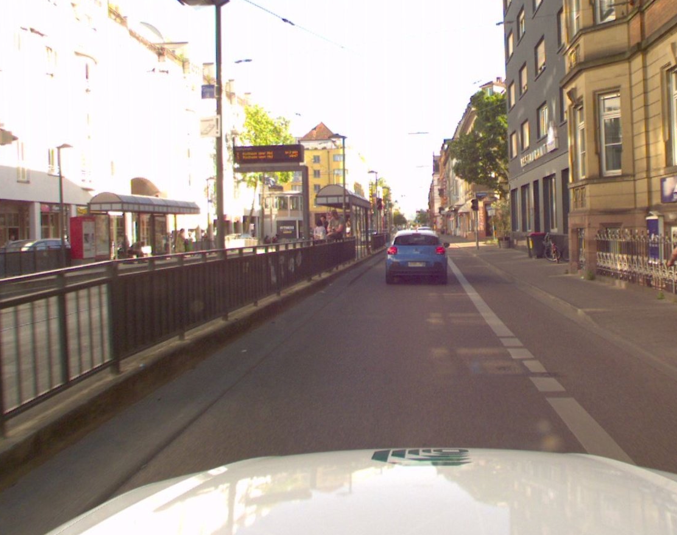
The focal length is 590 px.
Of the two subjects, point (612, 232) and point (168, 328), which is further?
point (612, 232)

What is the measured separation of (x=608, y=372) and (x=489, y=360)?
137cm

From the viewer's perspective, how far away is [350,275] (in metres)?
16.9

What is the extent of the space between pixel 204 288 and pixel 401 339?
8.94ft

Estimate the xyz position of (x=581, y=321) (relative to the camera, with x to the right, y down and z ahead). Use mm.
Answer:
(4076, 899, 9506)

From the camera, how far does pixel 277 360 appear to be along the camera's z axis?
7.24m

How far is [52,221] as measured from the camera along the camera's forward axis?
39.8 m

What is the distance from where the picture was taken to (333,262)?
57.0 feet

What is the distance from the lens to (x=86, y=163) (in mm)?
37164

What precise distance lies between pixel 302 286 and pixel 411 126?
108ft

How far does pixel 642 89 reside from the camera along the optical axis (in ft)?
42.2

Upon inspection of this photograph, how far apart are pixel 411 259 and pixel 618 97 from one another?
6640mm

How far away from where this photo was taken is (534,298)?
12611mm

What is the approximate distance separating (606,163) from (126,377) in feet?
50.6

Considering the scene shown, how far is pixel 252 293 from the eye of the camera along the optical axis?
31.2ft

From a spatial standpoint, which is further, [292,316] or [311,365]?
[292,316]

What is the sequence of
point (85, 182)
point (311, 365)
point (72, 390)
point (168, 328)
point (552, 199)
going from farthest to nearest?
1. point (85, 182)
2. point (552, 199)
3. point (311, 365)
4. point (168, 328)
5. point (72, 390)

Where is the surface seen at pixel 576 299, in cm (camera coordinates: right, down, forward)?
(465, 62, 1104)

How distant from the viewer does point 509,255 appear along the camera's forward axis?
975 inches

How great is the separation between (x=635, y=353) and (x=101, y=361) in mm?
5998

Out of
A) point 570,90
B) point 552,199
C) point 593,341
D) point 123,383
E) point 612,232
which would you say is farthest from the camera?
point 552,199

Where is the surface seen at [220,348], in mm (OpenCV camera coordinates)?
(-1431, 980, 7761)

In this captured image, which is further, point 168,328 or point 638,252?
point 638,252
